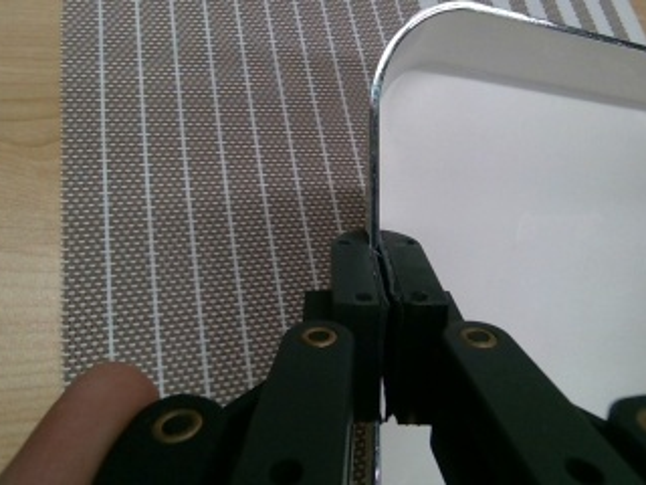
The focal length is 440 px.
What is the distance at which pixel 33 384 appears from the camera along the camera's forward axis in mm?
120

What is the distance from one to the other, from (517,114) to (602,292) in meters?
0.064

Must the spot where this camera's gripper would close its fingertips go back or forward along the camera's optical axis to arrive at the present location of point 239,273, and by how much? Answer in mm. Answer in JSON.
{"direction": "forward", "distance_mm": 30}

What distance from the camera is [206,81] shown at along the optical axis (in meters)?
0.163

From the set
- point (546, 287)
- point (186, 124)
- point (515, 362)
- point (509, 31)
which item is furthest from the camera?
point (186, 124)

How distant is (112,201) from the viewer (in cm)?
14.1

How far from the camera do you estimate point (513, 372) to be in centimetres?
6.0

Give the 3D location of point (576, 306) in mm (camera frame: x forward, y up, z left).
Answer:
(137, -20, -81)

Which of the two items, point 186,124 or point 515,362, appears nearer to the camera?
point 515,362

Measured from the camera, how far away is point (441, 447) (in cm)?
7.3

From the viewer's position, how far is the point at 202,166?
0.152 metres

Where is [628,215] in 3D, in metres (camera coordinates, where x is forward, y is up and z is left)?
(0.148, 0.009, -0.106)

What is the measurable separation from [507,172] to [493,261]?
29 mm

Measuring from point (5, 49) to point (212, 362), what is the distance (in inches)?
4.93

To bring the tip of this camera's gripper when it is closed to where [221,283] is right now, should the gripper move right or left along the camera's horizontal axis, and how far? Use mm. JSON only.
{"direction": "left", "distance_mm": 45}

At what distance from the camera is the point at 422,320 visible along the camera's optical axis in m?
0.075

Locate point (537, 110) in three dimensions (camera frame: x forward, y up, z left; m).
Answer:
(0.142, 0.044, -0.071)

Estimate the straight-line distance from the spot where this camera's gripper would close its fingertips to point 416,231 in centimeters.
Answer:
2.2

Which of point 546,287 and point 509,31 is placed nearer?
point 509,31

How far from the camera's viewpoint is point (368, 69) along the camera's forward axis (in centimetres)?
18.6

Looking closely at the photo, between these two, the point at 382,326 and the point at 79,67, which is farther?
the point at 79,67

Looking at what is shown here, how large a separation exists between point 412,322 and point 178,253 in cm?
9.1

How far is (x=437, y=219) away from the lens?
128mm

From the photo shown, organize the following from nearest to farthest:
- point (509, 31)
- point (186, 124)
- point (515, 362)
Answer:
point (515, 362) < point (509, 31) < point (186, 124)

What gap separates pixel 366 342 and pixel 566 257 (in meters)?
0.095

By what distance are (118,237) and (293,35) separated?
0.354ft

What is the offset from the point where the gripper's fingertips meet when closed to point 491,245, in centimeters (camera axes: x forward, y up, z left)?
(1.8, 0.7, -3.9)
